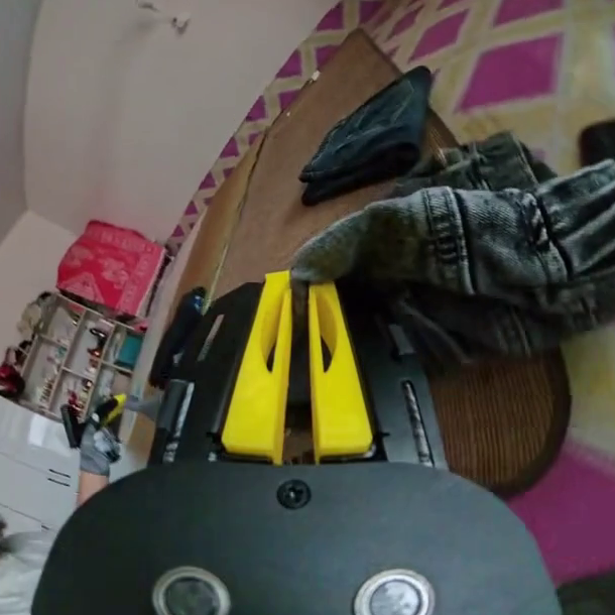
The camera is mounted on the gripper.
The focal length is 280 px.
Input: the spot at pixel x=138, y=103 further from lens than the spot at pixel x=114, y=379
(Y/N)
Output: N
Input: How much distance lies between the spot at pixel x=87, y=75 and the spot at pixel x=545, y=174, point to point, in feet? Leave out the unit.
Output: 10.6
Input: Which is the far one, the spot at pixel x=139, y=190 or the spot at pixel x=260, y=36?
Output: spot at pixel x=139, y=190
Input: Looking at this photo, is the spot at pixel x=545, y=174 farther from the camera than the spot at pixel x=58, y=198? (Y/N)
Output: N
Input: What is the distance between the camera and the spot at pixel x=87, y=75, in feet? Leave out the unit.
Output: 5.0
